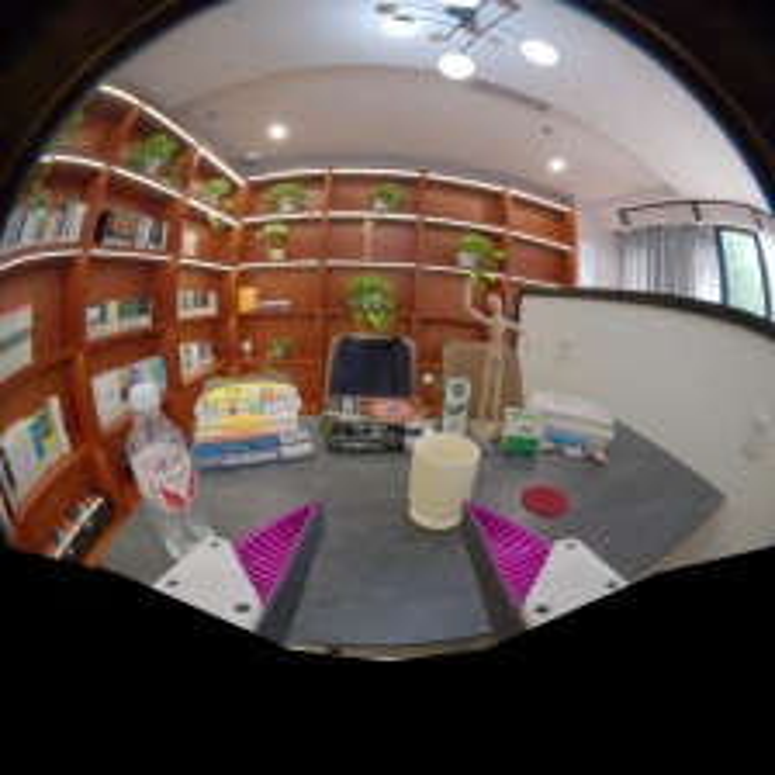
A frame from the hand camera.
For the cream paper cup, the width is 3.1 in.
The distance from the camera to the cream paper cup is 13.9 in.
